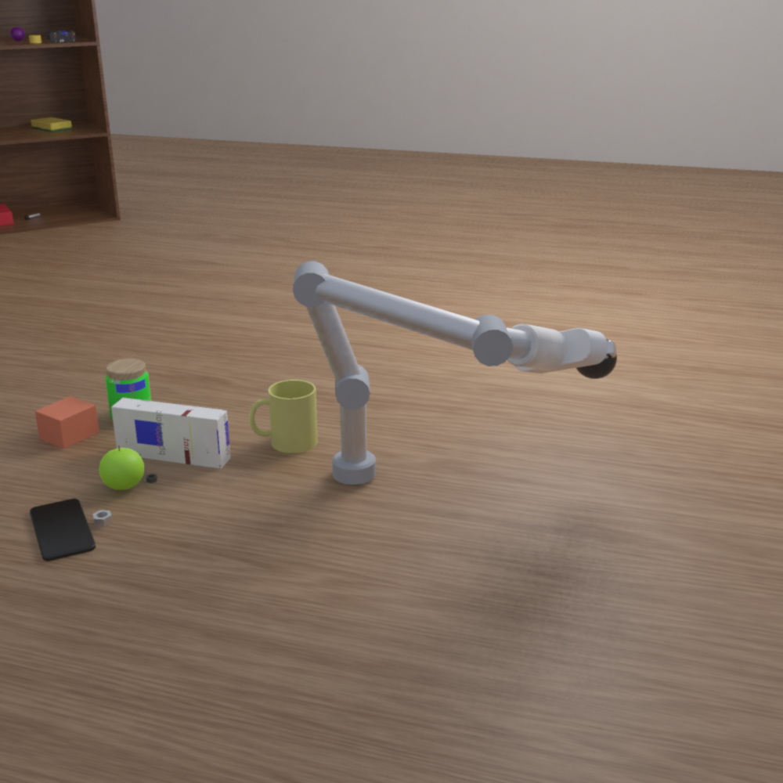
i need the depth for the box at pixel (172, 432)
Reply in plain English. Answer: 1.67 meters, roughly.
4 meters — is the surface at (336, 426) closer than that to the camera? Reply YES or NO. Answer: YES
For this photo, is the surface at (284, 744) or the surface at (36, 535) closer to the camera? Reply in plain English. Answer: The surface at (284, 744) is closer.
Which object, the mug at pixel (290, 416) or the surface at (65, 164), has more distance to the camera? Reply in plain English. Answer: My answer is the surface at (65, 164).
